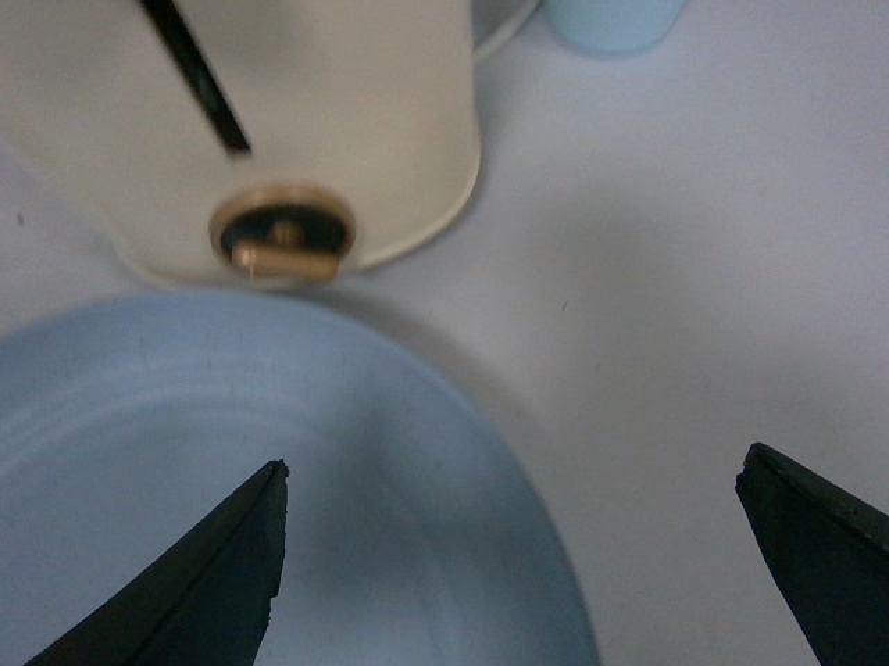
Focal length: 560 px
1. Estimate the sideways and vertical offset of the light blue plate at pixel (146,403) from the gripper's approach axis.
It's 103 mm to the left and 35 mm down.
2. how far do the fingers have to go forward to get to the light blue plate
Estimated 65 mm.
